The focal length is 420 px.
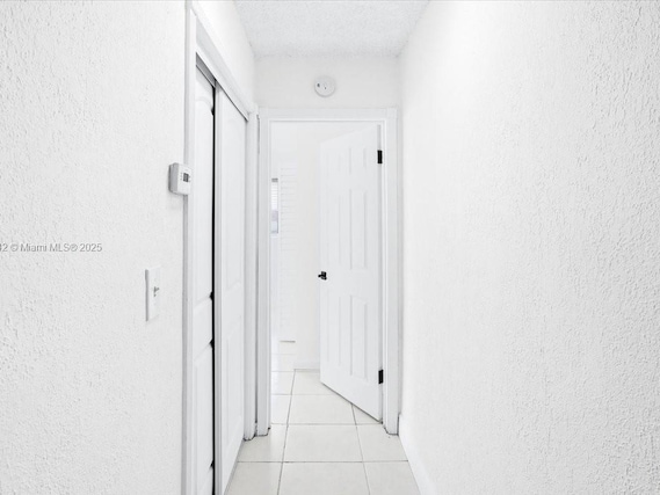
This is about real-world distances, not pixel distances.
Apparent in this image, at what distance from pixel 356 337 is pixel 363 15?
2.00 metres

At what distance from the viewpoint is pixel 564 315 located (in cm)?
93

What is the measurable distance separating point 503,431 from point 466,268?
0.55 meters

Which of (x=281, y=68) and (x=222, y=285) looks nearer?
(x=222, y=285)

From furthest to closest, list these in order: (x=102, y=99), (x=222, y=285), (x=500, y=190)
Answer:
(x=222, y=285) > (x=500, y=190) > (x=102, y=99)

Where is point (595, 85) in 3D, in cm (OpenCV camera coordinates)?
(52, -32, 82)

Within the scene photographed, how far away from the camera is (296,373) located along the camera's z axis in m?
3.73

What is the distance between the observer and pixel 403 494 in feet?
6.62

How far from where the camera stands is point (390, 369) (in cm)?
263

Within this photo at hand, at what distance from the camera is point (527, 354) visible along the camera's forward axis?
109cm

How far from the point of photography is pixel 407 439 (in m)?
2.37

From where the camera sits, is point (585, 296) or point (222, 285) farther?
point (222, 285)

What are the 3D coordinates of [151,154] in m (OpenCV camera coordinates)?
(-0.44, -0.23, 1.03)

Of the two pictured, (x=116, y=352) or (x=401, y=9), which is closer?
(x=116, y=352)

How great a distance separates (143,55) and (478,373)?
4.40 ft

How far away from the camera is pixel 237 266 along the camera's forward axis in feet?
7.50

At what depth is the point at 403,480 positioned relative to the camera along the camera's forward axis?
2126 mm

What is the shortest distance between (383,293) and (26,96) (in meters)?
2.29

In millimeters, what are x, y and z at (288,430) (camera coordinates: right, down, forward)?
(-264, 1154, 2647)

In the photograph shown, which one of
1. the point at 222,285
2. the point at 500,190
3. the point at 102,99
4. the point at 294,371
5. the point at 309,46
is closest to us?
the point at 102,99

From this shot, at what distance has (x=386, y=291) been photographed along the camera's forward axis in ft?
8.60

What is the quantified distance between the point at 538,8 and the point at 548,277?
0.65m

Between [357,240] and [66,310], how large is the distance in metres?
2.32
